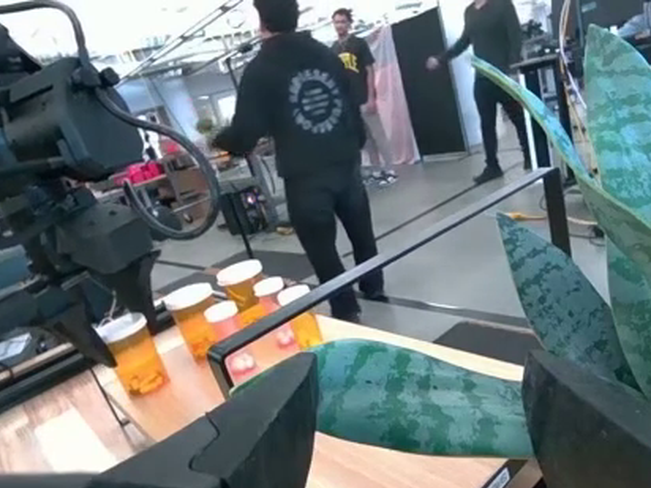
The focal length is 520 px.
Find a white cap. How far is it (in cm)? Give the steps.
Position in the image: (191, 294)
Opposite edges: (165, 304), (210, 289)
Apparent size = √((210 − 165)² + (304 − 289)²) = 47 px
Physical size ≈ 4.4 cm
Distance = focal length × physical size ÷ apparent size = 520 × 4.4 ÷ 47 = 48.7 cm
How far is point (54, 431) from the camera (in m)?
0.519
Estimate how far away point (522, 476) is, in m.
0.289
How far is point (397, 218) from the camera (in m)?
3.925
